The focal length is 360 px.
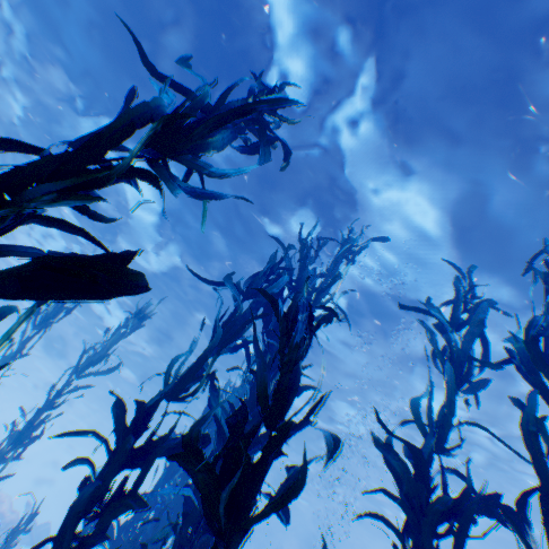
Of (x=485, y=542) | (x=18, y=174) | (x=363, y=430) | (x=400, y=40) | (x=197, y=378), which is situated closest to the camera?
(x=18, y=174)

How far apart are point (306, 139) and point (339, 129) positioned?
0.91m

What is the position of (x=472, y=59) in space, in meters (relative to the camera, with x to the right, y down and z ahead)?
(3.88, -4.27, 7.14)

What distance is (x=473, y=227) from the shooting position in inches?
371

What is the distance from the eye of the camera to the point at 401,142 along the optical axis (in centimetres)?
865

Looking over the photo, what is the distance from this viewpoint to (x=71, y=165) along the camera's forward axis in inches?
65.7

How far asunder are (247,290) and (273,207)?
734 centimetres

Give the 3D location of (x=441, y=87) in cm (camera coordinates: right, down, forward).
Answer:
(349, -397, 763)

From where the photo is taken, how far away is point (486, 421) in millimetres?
14154

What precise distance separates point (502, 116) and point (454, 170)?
4.56 ft

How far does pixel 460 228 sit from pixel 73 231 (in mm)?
9735

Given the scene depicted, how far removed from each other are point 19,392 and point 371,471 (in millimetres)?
44305

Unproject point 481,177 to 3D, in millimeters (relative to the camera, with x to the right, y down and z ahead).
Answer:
(4748, -2266, 8561)

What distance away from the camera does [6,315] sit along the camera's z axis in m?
2.34

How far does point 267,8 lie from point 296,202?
195 inches

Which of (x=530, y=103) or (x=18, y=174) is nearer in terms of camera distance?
(x=18, y=174)

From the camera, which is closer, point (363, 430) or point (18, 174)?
point (18, 174)

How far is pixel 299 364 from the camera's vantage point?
2411 millimetres

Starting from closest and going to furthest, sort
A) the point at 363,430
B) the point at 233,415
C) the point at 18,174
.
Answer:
the point at 18,174
the point at 233,415
the point at 363,430

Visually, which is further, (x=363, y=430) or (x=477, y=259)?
(x=363, y=430)

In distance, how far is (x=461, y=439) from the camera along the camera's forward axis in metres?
3.24

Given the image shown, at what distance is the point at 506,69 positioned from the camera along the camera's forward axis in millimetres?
7081

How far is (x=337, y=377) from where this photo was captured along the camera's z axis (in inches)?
628
